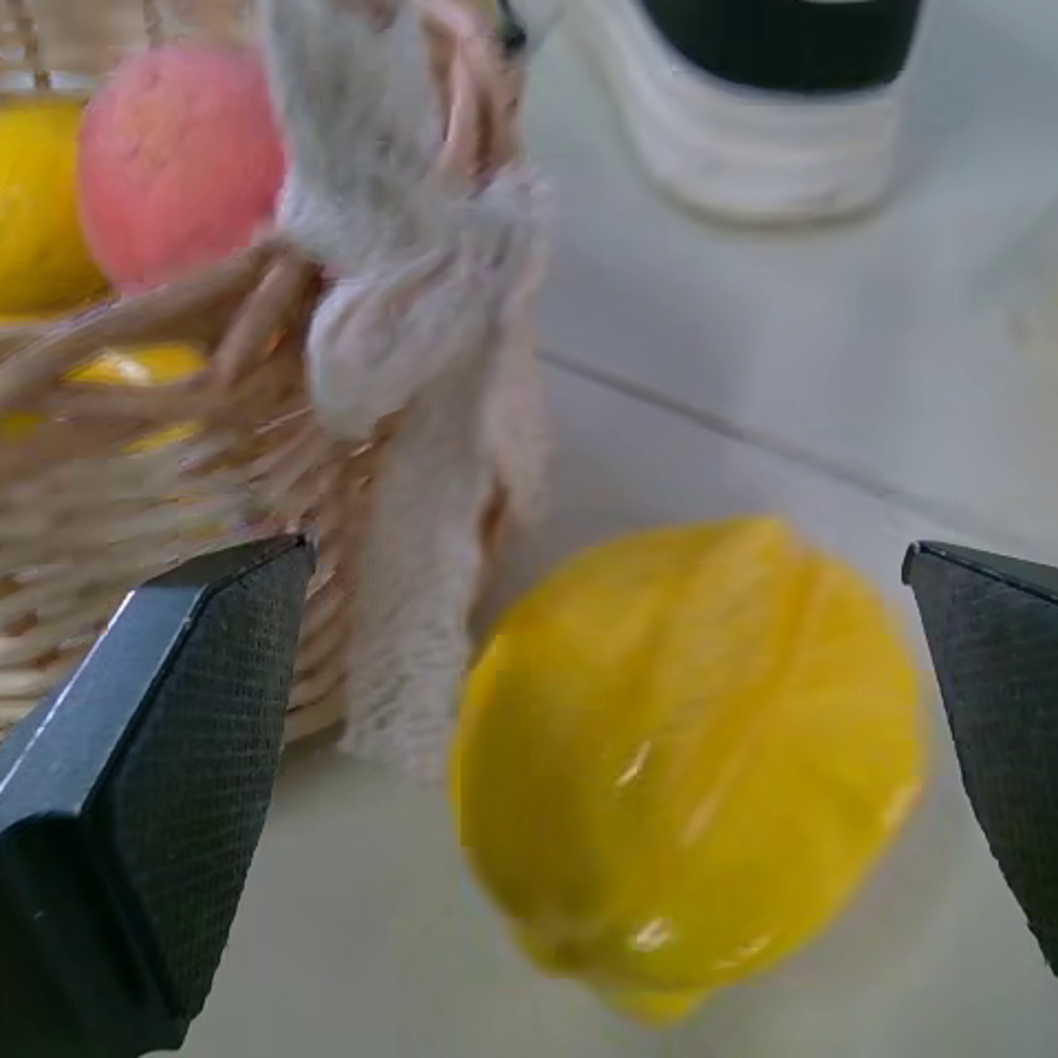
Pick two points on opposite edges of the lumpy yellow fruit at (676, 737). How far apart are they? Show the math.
Physical span: about 7.7 cm
Endpoints: (564, 565), (809, 940)
Span in the image = sqrt((809 - 564)^2 + (940 - 565)^2) = 448 px
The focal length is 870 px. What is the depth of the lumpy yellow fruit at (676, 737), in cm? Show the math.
Depth = focal length * physical span / span in the image = 870 * 7.7 / 448 = 15.0 cm
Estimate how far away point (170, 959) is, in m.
0.064
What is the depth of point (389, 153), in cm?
11.2
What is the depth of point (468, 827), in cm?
14.4
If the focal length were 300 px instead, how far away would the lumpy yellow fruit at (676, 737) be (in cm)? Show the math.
Depth = focal length * physical span / span in the image = 300 * 7.7 / 448 = 5.2 cm
